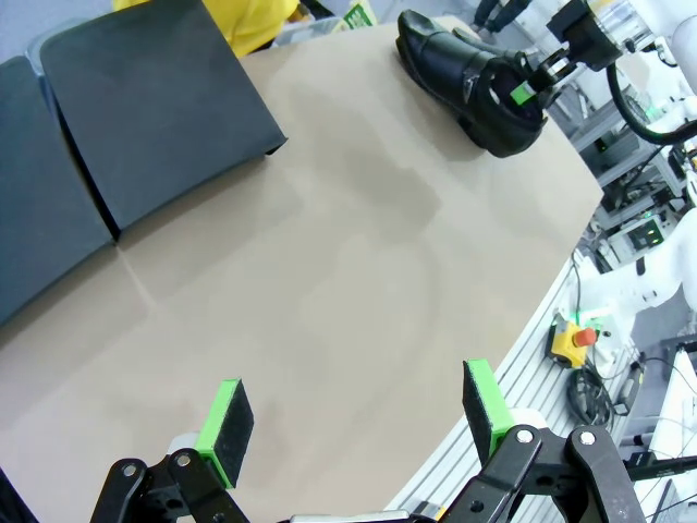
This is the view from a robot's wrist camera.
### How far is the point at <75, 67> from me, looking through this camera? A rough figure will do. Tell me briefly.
Looking through the camera, the point at <75, 67> is about 31 cm away.

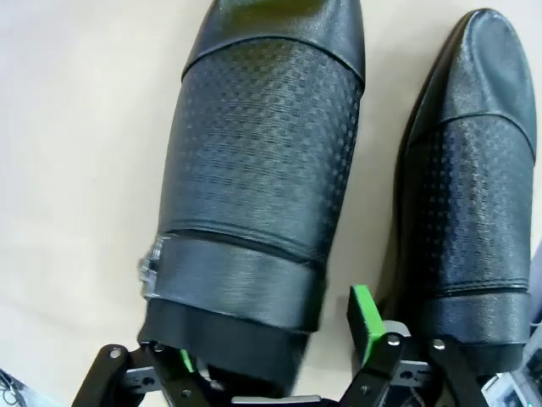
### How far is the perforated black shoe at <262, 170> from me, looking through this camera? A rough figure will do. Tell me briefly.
Looking through the camera, the perforated black shoe at <262, 170> is about 10 cm away.

